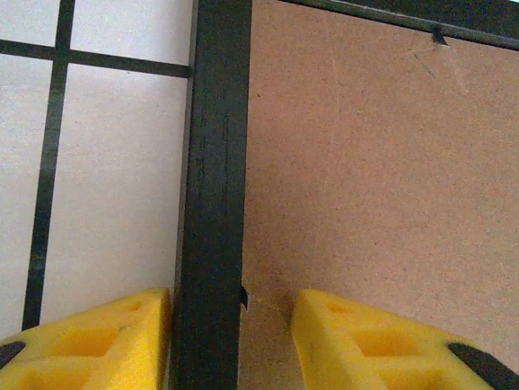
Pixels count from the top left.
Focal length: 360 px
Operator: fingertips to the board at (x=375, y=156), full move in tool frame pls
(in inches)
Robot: 1.8 in to the right, 1.0 in up and 1.6 in forward, gripper frame.
